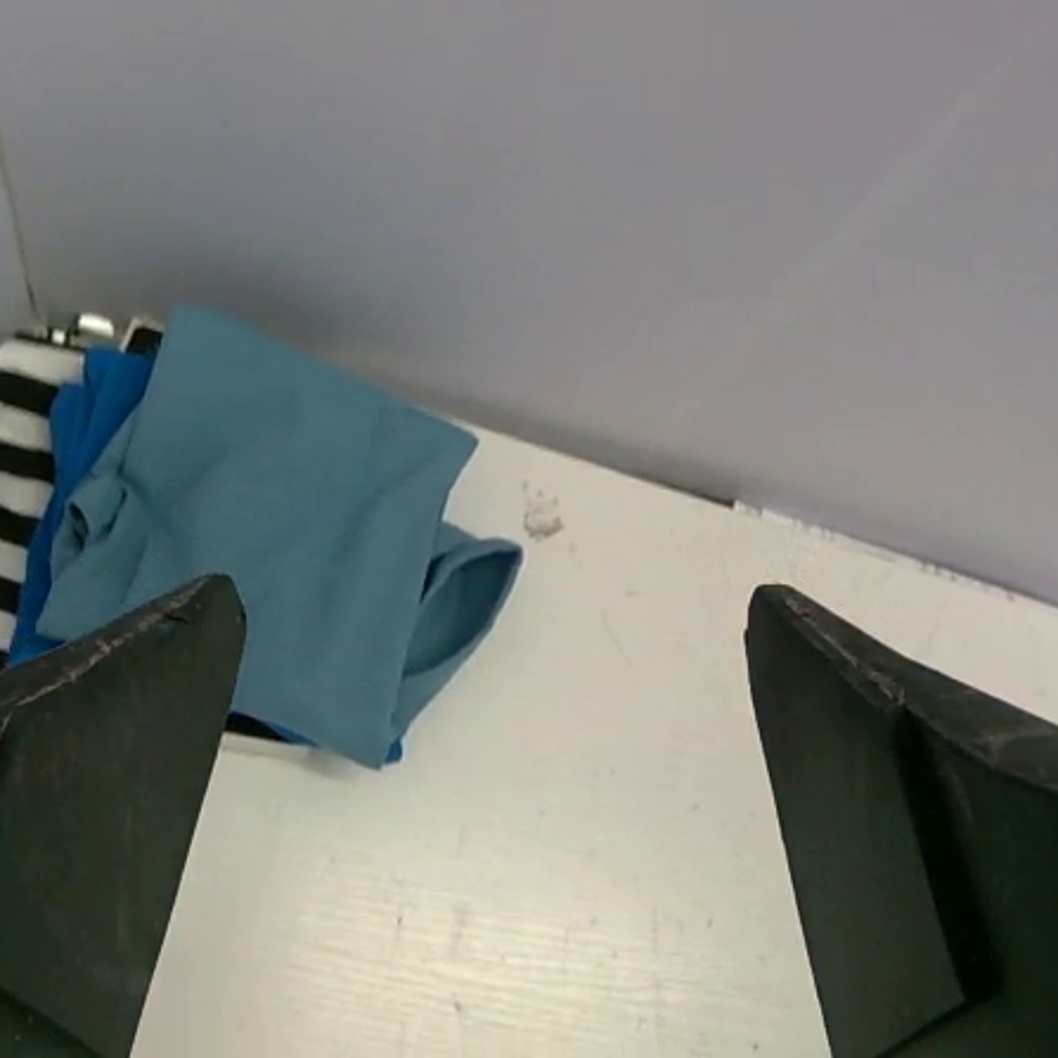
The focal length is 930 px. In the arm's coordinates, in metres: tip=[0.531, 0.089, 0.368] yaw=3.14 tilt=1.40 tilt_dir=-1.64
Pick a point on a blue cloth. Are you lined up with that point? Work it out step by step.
Blue cloth: pixel (263, 467)
Spot straight below the gripper: (258, 868)
Gap right in the picture ≈ -0.029 m
Gap up in the picture ≈ 0.175 m
Picture right, in the arm's axes = (cos(yaw), sin(yaw)) = (cos(3.14), sin(3.14)) = (-1.000, 0.002)
Picture up, in the arm's axes = (-sin(yaw), cos(yaw)) = (-0.002, -1.000)
Move = gap right * picture right + gap up * picture up = -0.029 * (-1.000, 0.002) + 0.175 * (-0.002, -1.000) = (0.029, -0.175) m
Goal = tip + move = (0.531, 0.089) + (0.029, -0.175) = (0.560, -0.086) m
Distance to move = sqrt(0.029^2 + (-0.175)^2) = 0.177 m
Lined up (within 0.02 m)? 0.177 >= 0.02, so no
